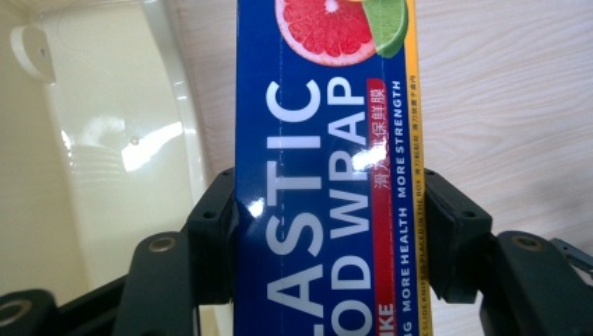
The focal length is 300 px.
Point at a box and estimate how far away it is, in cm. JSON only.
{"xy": [332, 277], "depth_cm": 8.1}
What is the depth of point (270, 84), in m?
0.088
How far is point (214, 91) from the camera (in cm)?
32.1
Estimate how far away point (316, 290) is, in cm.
8.1
